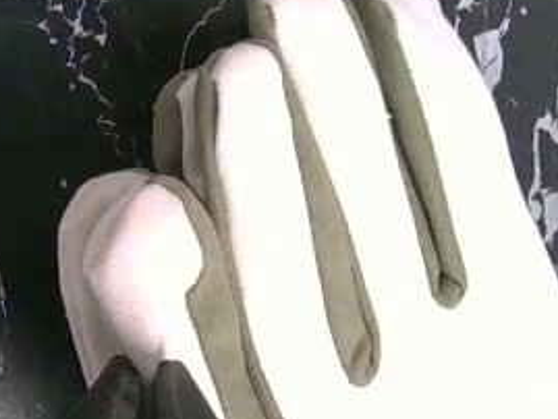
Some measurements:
The scene depth at point [160, 343] is 13.5 centimeters.
The scene depth at point [426, 272] is 19.2 centimeters.
The scene depth at point [222, 187] is 15.1 centimeters.
The scene depth at point [415, 187] is 18.9 centimeters.
The scene depth at point [144, 274] is 13.1 centimeters.
